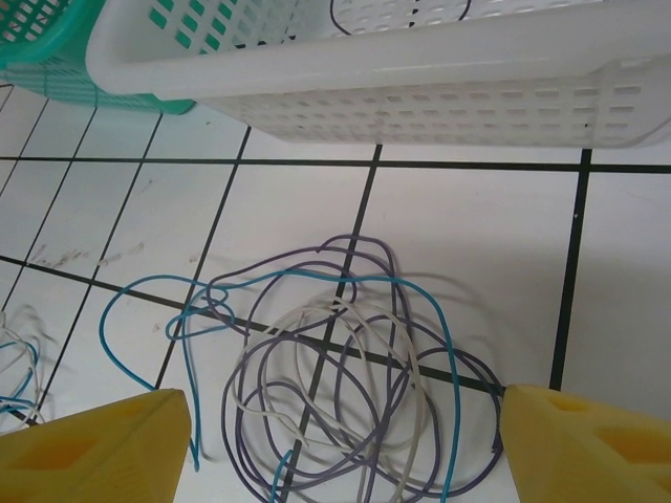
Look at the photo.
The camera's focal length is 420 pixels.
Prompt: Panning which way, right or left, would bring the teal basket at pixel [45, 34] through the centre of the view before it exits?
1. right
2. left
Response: 2

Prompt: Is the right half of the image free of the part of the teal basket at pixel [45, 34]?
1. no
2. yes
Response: 2

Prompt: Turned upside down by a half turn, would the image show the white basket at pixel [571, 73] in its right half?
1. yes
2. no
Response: 2

